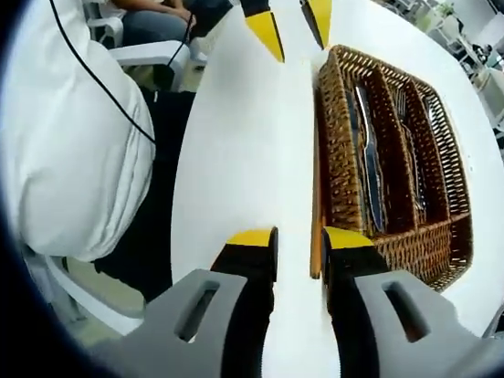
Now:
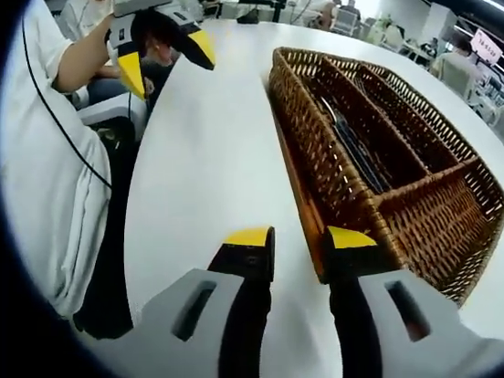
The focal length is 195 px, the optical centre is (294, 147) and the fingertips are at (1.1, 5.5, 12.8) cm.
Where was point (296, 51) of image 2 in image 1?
[353, 52]
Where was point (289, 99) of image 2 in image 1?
[332, 108]
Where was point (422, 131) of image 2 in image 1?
[433, 169]
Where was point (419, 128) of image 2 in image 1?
[432, 165]
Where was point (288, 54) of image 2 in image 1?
[344, 53]
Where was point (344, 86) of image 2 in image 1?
[384, 105]
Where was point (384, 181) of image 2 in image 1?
[385, 214]
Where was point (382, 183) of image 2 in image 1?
[383, 216]
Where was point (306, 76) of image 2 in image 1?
[355, 75]
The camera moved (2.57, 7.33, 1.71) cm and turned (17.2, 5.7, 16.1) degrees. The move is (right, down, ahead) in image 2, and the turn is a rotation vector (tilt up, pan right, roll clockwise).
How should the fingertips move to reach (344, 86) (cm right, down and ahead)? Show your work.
Match in image 1: (384, 105)
Lens distortion: small
Without the rotation = (384, 105) rotated by (-17.2, -5.7, -16.1) degrees = (353, 145)
Disparity in y = 145 − 86 = 59 px
Pixels from centre = 145 − 147 = -2 px
Depth = (focal length × move down − pixels from centre × move ahead) / disparity = (195 × 7.33 − (-2) × 1.71) / 59 = (1429.35 − (-3.42)) / 59 = 1432.77 / 59 = 24.3 cm
Right of the camera ≈ 6.6 cm
Down from the camera ≈ -8.0 cm
Offset = (right, down, depth) − fingertips = (6.6, -8.0, 24.3) − (1.1, 5.5, 12.8) = (5.5, -13.5, 11.5) cm
Between the fingers? no
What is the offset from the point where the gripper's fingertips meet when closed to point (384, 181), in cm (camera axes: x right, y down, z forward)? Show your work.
Match in image 1: (385, 214)
Lens distortion: large, but it mostly cancels out here
Without the rotation = (385, 214) rotated by (-17.2, -5.7, -16.1) degrees = (398, 253)
Disparity in y = 253 − 181 = 72 px
Pixels from centre = 253 − 147 = 106 px
Depth = (focal length × move down − pixels from centre × move ahead) / disparity = (195 × 7.33 − 106 × 1.71) / 72 = (1429.35 − 181.26) / 72 = 1248.09 / 72 = 17.3 cm
Right of the camera ≈ 8.7 cm
Down from the camera ≈ 3.4 cm
Offset = (right, down, depth) − fingertips = (8.7, 3.4, 17.3) − (1.1, 5.5, 12.8) = (7.6, -2.1, 4.5) cm
Between the fingers? no
